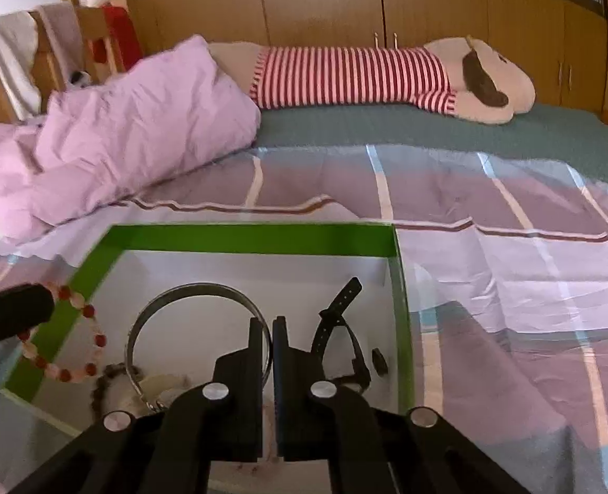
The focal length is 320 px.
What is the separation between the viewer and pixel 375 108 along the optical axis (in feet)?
2.472

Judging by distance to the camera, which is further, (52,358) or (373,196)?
(373,196)

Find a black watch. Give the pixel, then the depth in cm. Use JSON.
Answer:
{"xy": [340, 339], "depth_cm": 25.4}

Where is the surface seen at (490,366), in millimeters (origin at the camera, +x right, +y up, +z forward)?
(144, -90, 205)

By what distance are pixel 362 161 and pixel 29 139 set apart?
63.0cm

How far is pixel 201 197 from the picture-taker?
46.3 cm

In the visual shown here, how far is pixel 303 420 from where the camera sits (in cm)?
7.2

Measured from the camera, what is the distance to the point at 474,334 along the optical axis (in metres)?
0.225

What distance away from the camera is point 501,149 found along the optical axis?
1.773ft

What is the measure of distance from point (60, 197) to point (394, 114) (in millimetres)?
718

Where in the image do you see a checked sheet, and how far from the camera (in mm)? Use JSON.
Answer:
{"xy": [536, 281], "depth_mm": 281}

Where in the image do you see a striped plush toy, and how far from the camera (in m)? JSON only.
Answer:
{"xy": [379, 77], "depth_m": 0.741}

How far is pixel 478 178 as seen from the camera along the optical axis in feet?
1.465

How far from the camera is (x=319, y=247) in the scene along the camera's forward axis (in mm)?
276

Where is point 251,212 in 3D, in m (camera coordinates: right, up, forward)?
(-0.069, 0.046, 0.423)

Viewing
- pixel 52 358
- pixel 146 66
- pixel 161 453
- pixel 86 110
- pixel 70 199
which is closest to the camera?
pixel 161 453

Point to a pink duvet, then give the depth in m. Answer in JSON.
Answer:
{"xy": [127, 135], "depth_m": 0.452}

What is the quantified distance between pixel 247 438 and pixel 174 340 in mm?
225

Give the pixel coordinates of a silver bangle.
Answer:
(195, 291)

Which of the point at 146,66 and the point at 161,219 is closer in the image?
the point at 161,219

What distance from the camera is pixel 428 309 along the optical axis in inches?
10.56

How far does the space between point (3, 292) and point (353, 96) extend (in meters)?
0.831
